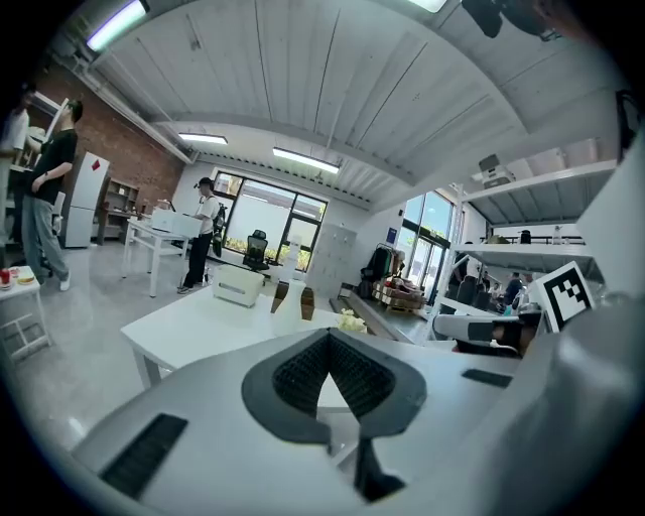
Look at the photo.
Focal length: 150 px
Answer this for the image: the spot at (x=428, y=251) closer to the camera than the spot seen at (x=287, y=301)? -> nope
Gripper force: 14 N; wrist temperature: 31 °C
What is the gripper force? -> The gripper force is 14 N.
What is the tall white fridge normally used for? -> Keeping food and drinks cold
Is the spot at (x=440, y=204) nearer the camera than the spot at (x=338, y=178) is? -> nope
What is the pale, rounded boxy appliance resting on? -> The pale boxy appliance is on a white table.
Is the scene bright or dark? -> Bright
